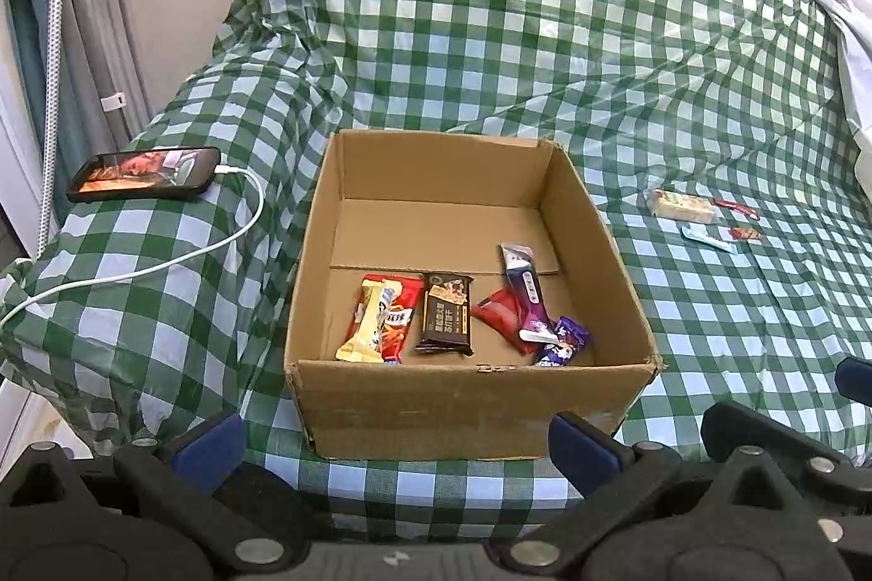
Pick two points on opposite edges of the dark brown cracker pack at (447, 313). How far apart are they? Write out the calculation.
Actual size ≈ 4.5 cm
Opposite edges: (423, 312), (469, 314)
Apparent size = sqrt((469 - 423)^2 + (314 - 312)^2) = 46 px
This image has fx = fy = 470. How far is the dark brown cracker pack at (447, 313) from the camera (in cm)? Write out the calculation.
Distance = focal length * actual size / apparent size = 470 * 4.5 / 46 = 46.0 cm
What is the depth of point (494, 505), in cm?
38.1
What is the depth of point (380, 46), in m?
0.702
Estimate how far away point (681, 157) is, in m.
0.689
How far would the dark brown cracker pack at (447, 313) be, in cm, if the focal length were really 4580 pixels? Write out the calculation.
Distance = focal length * actual size / apparent size = 4580 * 4.5 / 46 = 448.0 cm
